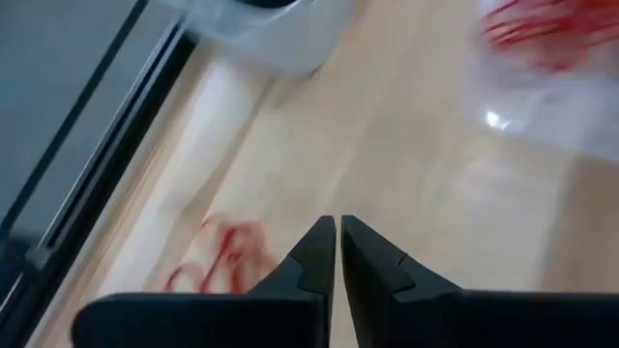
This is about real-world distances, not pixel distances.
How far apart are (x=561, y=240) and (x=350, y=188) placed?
0.442 ft

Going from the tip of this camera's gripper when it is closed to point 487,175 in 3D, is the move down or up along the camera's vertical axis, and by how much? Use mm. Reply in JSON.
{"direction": "up", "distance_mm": 20}

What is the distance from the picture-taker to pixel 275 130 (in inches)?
10.07

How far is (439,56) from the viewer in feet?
0.786

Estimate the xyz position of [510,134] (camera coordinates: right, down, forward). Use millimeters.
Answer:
(136, -29, 213)

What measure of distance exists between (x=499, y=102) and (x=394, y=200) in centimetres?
10.2

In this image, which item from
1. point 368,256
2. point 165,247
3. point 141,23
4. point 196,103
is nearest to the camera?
point 368,256

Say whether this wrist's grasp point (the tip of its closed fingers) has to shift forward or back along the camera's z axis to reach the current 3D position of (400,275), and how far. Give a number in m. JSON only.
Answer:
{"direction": "back", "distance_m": 0.045}

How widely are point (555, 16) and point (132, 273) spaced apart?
0.374 m

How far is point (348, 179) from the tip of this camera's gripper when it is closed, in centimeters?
12.5

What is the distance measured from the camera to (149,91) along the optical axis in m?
0.279

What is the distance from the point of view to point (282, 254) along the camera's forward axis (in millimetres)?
229

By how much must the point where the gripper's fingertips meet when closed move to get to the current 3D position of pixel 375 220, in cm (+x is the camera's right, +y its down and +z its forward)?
(3.5, 1.2, 11.0)

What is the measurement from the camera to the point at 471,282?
196 millimetres

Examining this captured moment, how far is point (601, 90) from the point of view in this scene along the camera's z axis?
0.676 feet

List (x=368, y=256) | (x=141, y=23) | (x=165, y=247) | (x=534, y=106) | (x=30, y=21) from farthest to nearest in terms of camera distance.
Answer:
1. (x=30, y=21)
2. (x=141, y=23)
3. (x=165, y=247)
4. (x=534, y=106)
5. (x=368, y=256)

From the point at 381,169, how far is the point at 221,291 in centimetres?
14.9

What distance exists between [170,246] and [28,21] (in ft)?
7.737

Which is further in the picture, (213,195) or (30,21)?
(30,21)

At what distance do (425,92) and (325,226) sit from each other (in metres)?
0.181

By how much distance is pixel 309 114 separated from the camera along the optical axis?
0.253m

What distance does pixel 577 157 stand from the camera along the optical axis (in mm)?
200

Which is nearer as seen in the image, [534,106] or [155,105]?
[534,106]

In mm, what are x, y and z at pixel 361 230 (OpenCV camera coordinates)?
(14, 16, 91)

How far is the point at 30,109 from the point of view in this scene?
160.6 cm

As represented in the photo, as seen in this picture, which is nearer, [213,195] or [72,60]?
[213,195]

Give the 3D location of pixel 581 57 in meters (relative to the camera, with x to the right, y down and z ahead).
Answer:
(0.186, -0.082, 0.213)
